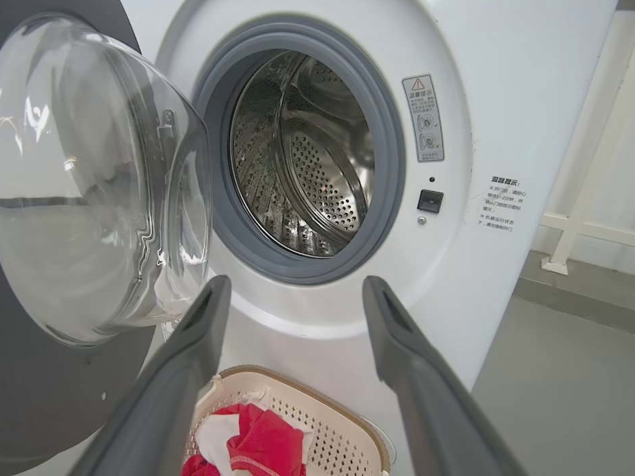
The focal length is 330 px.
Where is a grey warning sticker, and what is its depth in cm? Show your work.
Location: (425, 117)
Opposite edges: (416, 76), (433, 161)
Apparent size = sqrt((433 - 416)**2 + (161 - 76)**2) = 87 px
Physical size ~ 8.3 cm
Depth = focal length * physical size / apparent size = 330 * 8.3 / 87 = 31.5 cm
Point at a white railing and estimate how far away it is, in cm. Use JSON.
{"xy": [598, 156], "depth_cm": 92.2}
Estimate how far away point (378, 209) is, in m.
0.383
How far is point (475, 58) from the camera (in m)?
0.272
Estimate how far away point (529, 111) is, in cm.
26.4
